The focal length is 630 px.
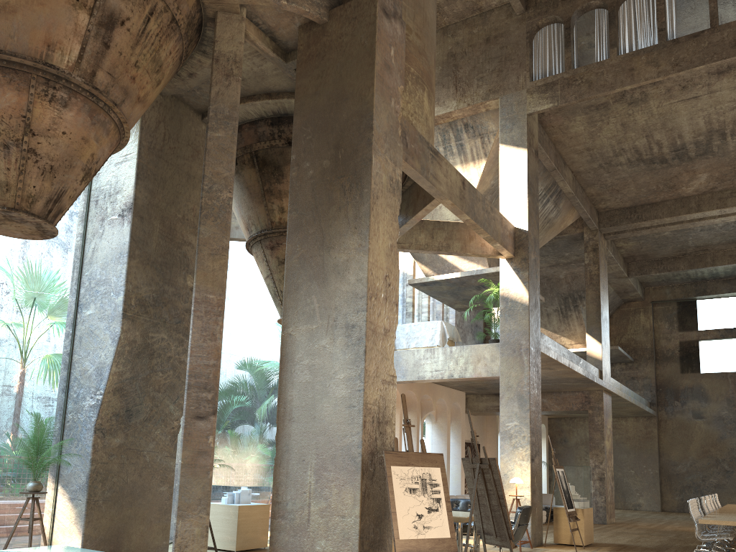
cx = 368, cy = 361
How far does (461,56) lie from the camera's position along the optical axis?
47.0ft

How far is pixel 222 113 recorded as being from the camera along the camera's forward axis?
22.5 feet

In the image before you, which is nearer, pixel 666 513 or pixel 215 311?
pixel 215 311

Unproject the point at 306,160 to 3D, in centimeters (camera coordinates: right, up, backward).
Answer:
(-68, 222, -699)

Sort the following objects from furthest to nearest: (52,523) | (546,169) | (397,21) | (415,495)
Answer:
(546,169) > (52,523) > (397,21) > (415,495)

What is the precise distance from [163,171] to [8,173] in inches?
114

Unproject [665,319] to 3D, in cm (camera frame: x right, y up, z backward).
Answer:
(1262, 178, -2681)

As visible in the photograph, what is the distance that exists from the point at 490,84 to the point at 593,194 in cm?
597

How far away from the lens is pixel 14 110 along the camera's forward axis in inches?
229

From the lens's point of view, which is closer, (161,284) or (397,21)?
(397,21)

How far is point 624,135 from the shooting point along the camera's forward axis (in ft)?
49.3

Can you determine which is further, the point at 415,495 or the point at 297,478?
the point at 297,478

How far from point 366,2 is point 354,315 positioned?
3510mm

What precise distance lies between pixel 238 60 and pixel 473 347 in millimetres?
8037

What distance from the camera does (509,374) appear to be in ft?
41.1

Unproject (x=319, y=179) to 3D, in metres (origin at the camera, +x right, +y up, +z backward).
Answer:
(-0.53, 1.97, -6.84)

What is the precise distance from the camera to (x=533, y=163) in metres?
13.4

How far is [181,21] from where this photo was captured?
6.75 m

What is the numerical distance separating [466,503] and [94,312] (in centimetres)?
677

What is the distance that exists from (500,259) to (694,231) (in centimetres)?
1124

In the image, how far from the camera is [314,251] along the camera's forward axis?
6.72 metres

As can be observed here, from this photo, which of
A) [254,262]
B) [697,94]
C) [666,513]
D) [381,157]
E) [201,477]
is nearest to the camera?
[201,477]

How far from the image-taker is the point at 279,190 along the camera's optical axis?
9438 millimetres
